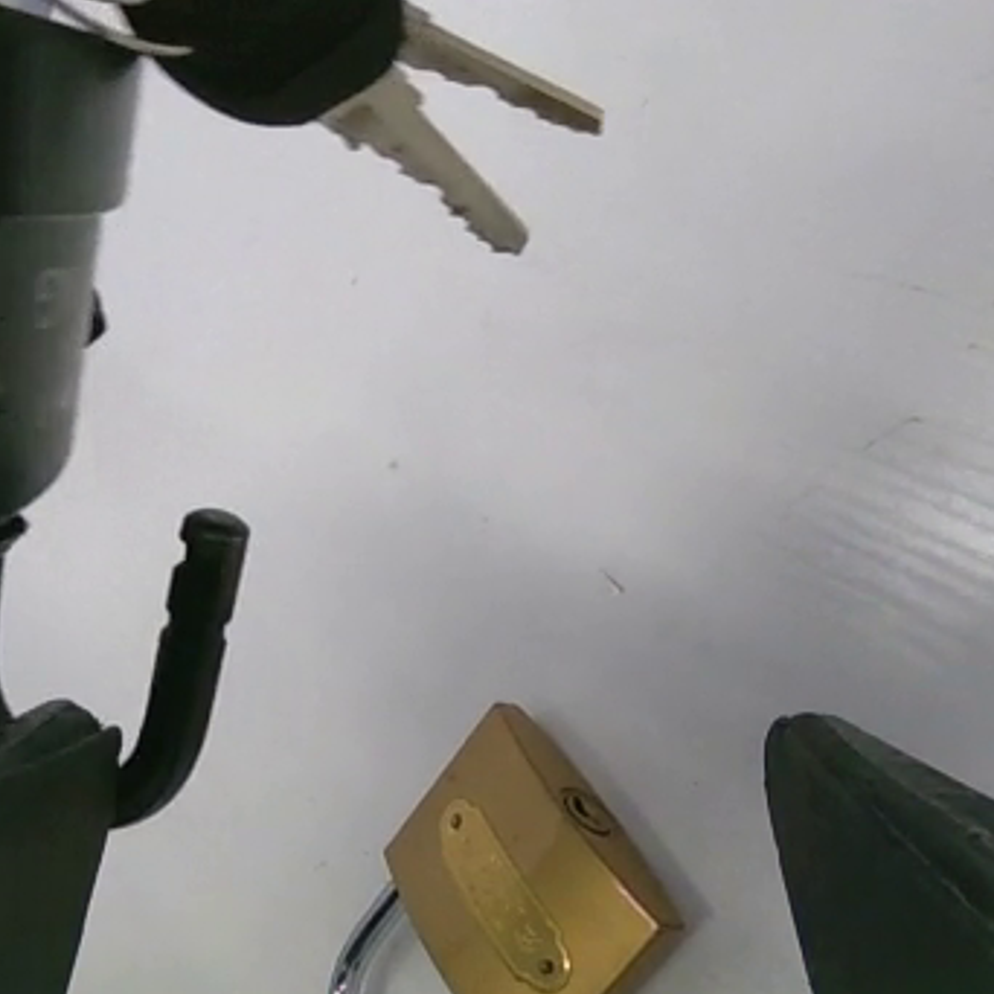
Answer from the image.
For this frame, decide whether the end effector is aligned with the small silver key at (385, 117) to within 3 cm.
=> No
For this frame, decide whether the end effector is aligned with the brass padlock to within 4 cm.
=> No
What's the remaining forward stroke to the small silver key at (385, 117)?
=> 3.6 cm
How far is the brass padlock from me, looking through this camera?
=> 23.8 cm
